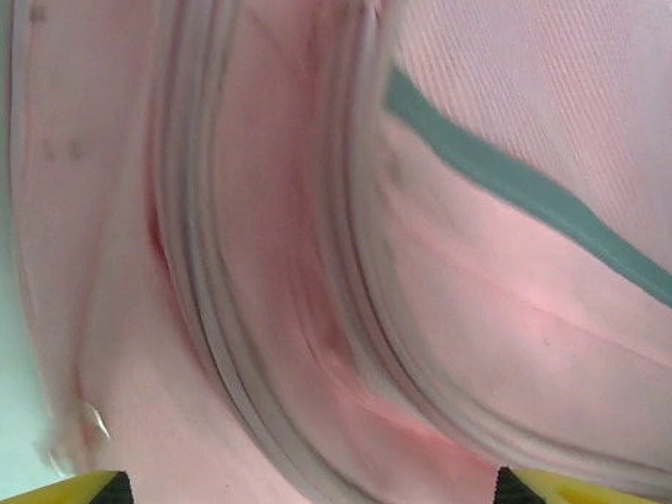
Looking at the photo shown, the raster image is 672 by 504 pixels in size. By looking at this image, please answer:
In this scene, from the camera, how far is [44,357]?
186mm

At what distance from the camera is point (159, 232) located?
0.617ft

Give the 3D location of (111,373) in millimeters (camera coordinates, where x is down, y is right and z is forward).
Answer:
(42, -77, 190)

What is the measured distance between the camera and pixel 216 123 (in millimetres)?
187

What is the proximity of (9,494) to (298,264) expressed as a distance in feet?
0.406

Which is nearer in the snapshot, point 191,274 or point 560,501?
point 560,501

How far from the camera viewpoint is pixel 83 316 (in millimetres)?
189

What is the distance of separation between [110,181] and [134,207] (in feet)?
0.042

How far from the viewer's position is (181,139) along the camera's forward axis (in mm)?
185

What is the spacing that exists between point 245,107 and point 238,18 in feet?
0.091

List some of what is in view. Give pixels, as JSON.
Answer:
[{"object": "grey-green strip", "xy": [538, 206]}]

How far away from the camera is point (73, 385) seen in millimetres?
188

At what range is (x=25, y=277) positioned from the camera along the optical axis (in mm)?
183

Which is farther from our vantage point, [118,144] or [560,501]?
[118,144]

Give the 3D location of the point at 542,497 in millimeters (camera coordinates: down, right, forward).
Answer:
(34, 29, 79)

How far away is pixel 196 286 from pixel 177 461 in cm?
6.5

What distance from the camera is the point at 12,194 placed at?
0.181 m
